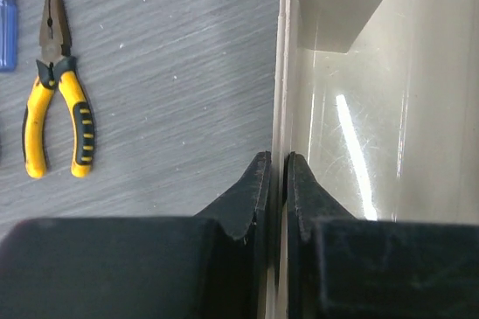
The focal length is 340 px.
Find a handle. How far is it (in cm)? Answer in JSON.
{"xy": [41, 94], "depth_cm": 27.4}
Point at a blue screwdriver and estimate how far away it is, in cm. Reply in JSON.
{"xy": [9, 10], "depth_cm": 28.4}
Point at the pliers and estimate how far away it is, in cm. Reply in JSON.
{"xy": [55, 65], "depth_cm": 27.3}
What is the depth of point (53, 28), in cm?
27.6
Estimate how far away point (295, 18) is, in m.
0.142
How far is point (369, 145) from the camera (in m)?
0.227
